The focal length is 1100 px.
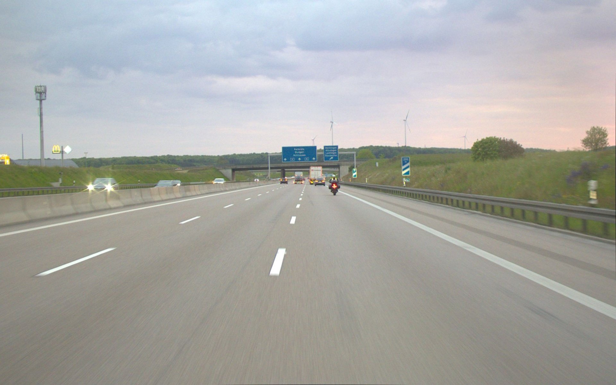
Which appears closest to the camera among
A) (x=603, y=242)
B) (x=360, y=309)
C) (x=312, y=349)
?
(x=312, y=349)

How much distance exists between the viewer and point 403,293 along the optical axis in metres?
13.7

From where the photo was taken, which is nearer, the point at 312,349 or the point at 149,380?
the point at 149,380

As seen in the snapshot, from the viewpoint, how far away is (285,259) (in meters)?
18.7

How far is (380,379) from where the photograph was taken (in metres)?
8.09

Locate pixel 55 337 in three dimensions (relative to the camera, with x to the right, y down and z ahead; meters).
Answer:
(-2.29, 1.36, 10.06)

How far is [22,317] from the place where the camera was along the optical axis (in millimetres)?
11378

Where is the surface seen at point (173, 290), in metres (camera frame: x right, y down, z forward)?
(-1.69, 1.29, 14.01)

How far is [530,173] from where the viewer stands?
5250cm

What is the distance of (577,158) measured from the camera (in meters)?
46.3

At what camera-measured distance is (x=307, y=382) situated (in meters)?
7.93

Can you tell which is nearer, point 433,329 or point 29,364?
point 29,364

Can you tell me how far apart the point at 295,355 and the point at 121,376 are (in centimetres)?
156

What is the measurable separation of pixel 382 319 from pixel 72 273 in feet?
21.2

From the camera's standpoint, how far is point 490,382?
25.9 ft

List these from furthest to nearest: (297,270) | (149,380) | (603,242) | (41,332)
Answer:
(603,242), (297,270), (41,332), (149,380)

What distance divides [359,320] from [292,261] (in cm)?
734

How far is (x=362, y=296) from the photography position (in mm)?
13572

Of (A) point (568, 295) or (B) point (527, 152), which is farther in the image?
(B) point (527, 152)

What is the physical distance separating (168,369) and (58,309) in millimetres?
4225

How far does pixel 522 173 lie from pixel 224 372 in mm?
48067

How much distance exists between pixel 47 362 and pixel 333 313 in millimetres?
3872

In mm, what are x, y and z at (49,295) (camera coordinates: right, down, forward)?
(-3191, 1321, 13670)
